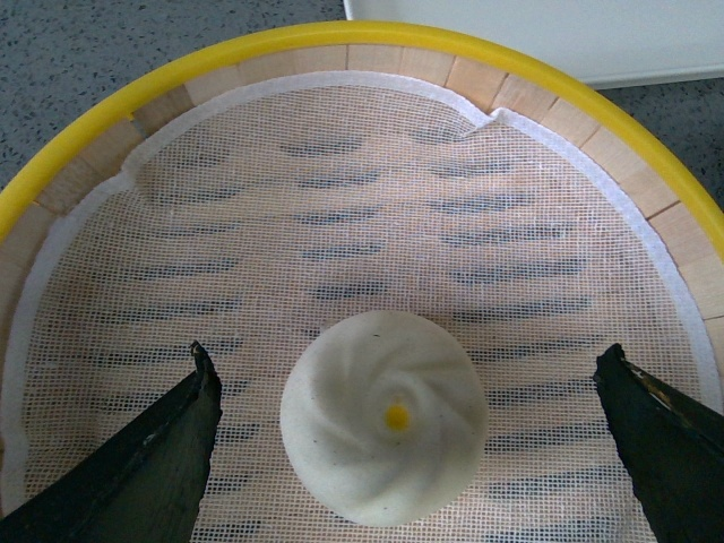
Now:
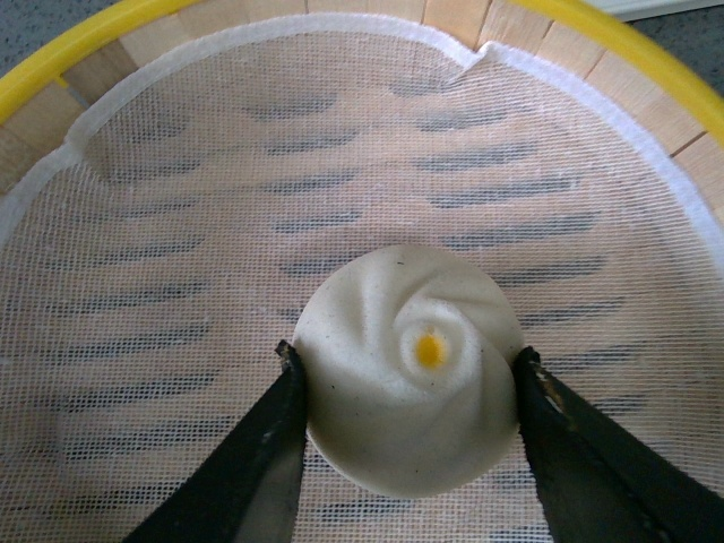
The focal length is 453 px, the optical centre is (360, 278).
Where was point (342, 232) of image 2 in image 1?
[361, 264]
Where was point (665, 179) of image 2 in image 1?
[640, 237]
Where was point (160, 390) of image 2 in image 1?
hidden
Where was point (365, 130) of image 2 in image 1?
[386, 173]
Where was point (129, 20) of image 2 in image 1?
[191, 68]
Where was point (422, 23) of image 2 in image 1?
[444, 86]
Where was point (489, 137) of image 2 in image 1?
[493, 187]
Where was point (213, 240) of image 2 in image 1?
[245, 263]
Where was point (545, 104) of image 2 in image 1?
[543, 164]
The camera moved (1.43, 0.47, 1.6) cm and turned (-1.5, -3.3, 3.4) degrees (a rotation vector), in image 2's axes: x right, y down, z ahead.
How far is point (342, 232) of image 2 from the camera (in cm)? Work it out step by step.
In image 1: (361, 264)
Lens distortion: small
Without the rotation = (361, 264) rotated by (1.5, 3.3, -3.4) degrees = (386, 251)
Disparity in x = 386 - 342 = 44 px
Pixels from centre = 386 - 360 = 26 px
Depth = (focal length · move right - pixels from centre · move ahead) / disparity = (453 · 1.43 - 26 · 1.6) / 44 = (647.79 - 41.6) / 44 = 606.19 / 44 = 13.8 cm
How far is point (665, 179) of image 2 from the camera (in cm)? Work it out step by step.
In image 1: (640, 237)
Lens distortion: small
Without the rotation = (640, 237) rotated by (1.5, 3.3, -3.4) degrees = (675, 205)
Disparity in y = 205 - 179 = 26 px
Pixels from centre = 205 - 278 = -73 px
Depth = (focal length · move down - pixels from centre · move ahead) / disparity = (453 · 0.47 - (-73) · 1.6) / 26 = (212.91 - (-116.8)) / 26 = 329.71 / 26 = 12.7 cm
